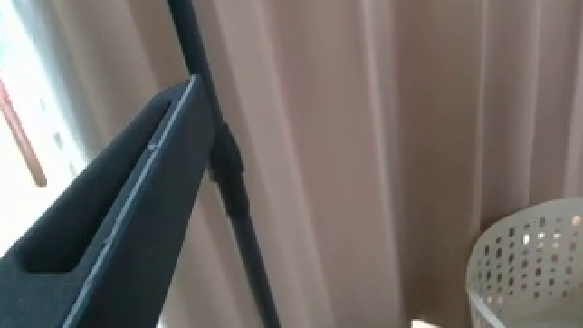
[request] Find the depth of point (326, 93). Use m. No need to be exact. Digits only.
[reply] 0.88
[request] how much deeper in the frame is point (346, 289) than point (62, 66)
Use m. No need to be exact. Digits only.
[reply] 0.44
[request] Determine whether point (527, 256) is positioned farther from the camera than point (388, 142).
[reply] yes
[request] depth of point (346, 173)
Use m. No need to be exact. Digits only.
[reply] 0.95
